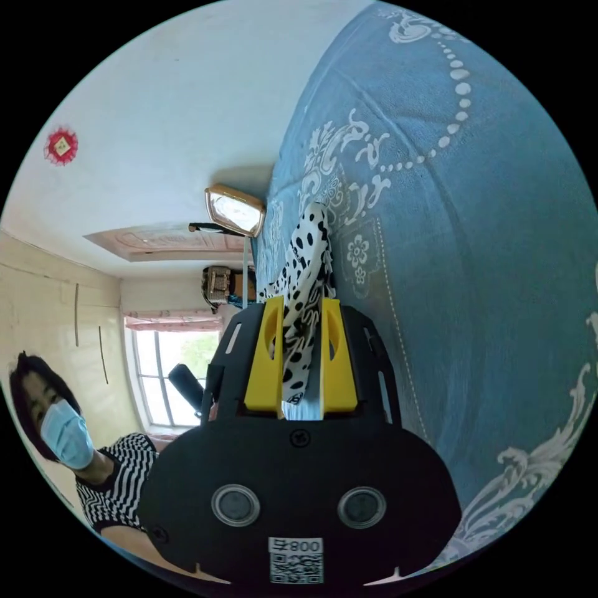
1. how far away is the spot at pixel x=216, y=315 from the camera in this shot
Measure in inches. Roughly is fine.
The camera sees the spot at pixel x=216, y=315 at a depth of 123 in.
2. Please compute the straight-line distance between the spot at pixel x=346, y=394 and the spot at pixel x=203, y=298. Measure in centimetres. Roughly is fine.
The real-world distance between the spot at pixel x=346, y=394 and the spot at pixel x=203, y=298 is approximately 356 cm.
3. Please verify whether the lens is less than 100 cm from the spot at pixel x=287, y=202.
yes
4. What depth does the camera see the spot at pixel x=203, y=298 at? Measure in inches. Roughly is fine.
The z-distance from the camera to the spot at pixel x=203, y=298 is 121 in.
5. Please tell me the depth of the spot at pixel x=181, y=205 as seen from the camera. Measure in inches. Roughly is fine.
The estimated depth of the spot at pixel x=181, y=205 from the camera is 36 in.
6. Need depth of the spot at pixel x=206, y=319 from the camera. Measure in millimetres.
The spot at pixel x=206, y=319 sits 3065 mm from the camera.
